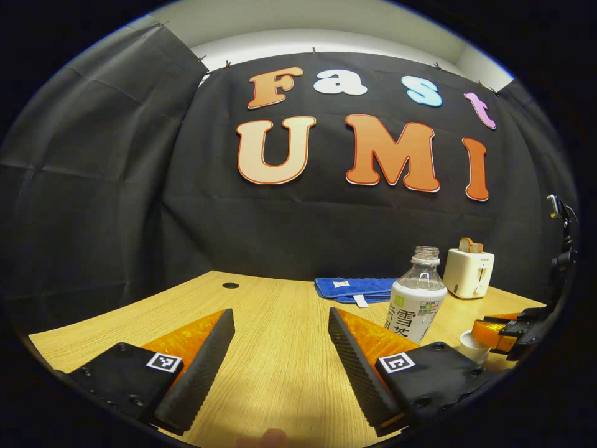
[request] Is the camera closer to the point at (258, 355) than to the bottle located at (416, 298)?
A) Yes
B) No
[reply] B
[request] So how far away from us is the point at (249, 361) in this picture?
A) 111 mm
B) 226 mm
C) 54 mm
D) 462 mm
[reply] B
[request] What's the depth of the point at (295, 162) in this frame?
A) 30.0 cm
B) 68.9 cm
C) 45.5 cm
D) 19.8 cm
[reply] B
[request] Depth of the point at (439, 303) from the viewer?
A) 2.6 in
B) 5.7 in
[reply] B
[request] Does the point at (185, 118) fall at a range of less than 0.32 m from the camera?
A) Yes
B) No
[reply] B
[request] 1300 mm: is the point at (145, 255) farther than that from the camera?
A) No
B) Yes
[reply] A
